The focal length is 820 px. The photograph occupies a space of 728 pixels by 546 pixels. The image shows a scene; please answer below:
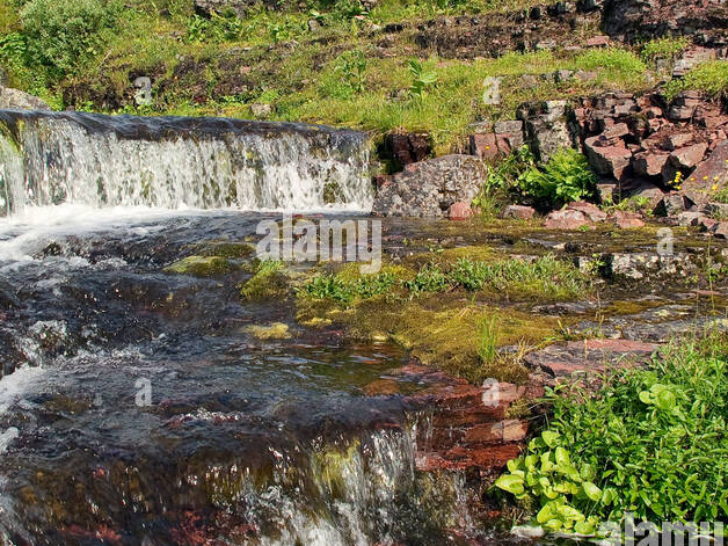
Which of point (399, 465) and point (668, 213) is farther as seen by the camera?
point (668, 213)

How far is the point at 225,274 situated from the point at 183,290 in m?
0.71

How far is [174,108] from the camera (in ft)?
71.5

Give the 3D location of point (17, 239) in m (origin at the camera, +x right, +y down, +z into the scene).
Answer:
(-4.17, -0.40, 9.73)

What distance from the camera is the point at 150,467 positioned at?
4.28 metres

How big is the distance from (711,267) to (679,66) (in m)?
8.67

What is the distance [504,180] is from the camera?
14429 millimetres

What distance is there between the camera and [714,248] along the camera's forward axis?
9528mm

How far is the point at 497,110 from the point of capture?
640 inches

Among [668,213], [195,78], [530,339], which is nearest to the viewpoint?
[530,339]

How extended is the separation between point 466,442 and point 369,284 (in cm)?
310

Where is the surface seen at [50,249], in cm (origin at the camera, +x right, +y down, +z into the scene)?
(-358, -26, 923)

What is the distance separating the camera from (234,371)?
585 cm

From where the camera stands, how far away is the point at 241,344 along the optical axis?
6531 millimetres

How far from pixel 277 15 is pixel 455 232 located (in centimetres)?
1938

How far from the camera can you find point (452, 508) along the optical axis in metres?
4.71

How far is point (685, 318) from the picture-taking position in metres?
7.02

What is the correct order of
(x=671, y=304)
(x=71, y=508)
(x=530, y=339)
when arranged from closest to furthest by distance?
(x=71, y=508) → (x=530, y=339) → (x=671, y=304)

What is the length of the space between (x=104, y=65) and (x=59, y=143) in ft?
43.6

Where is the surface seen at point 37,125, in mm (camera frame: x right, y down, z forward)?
(-4939, -2221, 12266)

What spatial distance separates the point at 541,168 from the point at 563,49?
22.6 feet

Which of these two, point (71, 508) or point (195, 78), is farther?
point (195, 78)

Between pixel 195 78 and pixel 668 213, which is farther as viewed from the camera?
pixel 195 78
